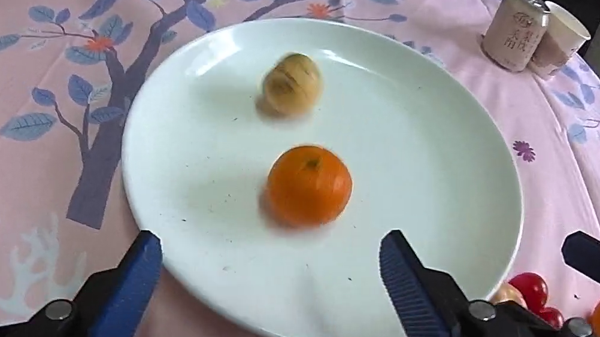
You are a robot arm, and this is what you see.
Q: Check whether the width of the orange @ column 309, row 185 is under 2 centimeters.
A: No
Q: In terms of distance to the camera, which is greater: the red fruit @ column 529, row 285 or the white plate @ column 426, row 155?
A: Farther: the white plate
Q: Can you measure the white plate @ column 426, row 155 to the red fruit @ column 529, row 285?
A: Best guess: 12.1 centimeters.
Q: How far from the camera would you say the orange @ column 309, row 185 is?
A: Close to 18.2 centimeters.
